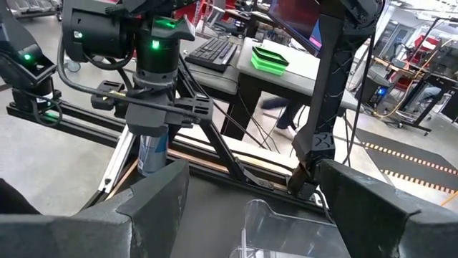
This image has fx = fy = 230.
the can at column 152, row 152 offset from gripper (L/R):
153 millimeters to the left.
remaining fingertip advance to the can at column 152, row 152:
278 millimeters.
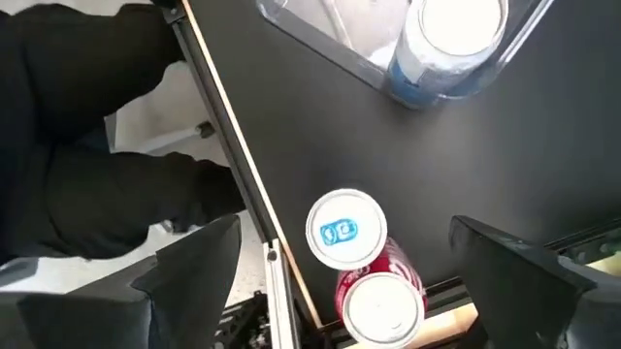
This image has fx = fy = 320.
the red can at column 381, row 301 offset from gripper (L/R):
33 millimeters to the right.
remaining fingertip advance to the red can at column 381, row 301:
69 millimeters.
